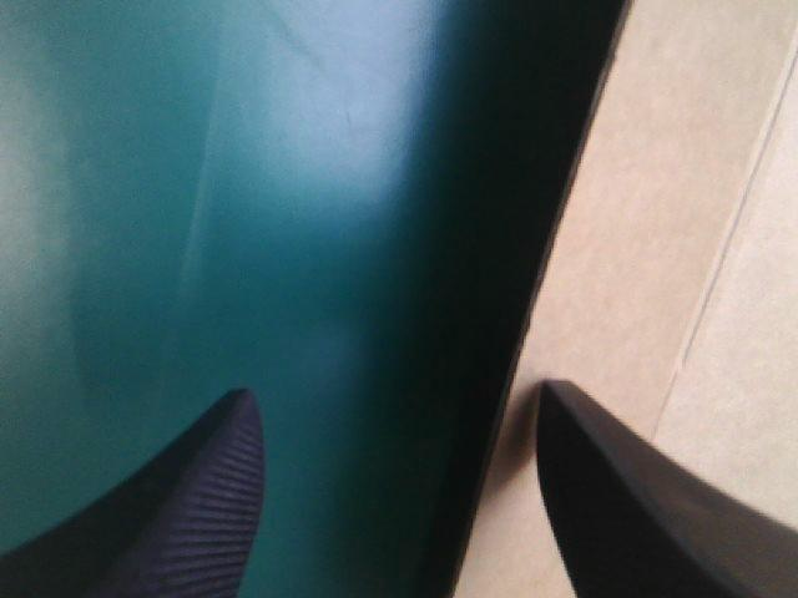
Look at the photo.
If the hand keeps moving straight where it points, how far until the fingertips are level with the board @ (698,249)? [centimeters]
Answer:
Roughly 3.3 centimeters
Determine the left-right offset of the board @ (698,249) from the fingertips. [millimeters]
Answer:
69 millimeters to the right
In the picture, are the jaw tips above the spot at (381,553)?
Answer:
Yes
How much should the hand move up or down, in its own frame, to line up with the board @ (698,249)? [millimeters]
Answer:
25 millimeters up
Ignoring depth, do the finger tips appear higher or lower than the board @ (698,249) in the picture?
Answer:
Lower
